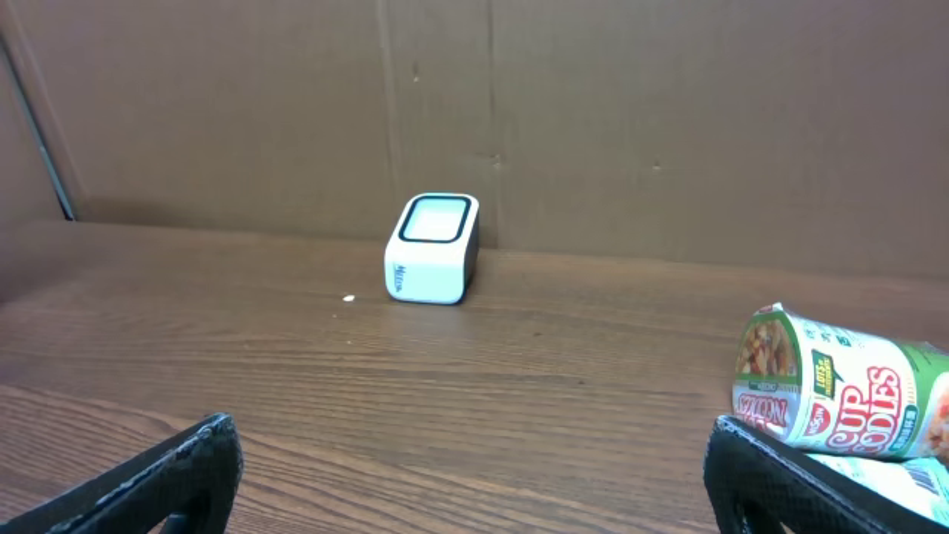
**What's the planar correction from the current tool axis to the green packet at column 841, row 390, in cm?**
21.2 cm to the right, 10.8 cm down

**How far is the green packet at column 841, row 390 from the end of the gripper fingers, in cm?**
28.1 cm

